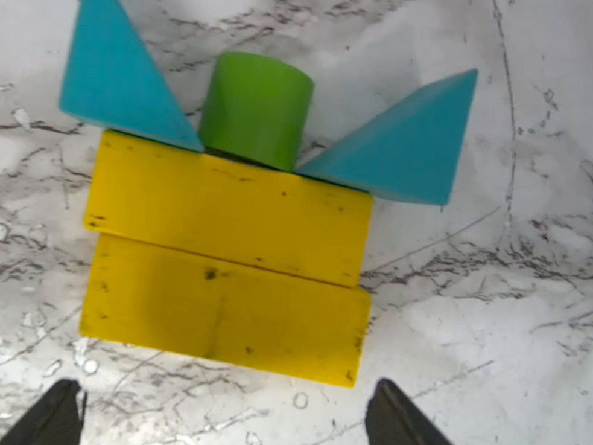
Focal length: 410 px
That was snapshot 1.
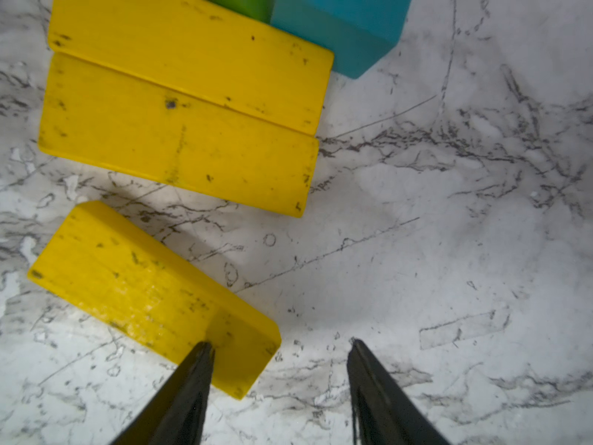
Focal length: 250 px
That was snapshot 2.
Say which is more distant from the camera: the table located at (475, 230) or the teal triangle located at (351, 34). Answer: table
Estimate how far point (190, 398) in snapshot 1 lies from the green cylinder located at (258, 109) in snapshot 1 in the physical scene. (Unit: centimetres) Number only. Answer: 9.5
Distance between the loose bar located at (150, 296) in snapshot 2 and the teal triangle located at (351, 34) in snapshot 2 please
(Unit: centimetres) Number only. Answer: 10.9
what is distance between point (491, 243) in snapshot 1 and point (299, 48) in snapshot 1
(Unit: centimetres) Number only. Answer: 10.0
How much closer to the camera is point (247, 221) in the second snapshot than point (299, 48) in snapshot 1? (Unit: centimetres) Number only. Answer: 3.6
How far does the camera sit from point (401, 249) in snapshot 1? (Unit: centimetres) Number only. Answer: 16.1
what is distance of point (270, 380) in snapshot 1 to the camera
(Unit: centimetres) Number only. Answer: 15.1
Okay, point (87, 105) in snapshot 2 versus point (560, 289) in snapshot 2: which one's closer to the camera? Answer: point (87, 105) in snapshot 2
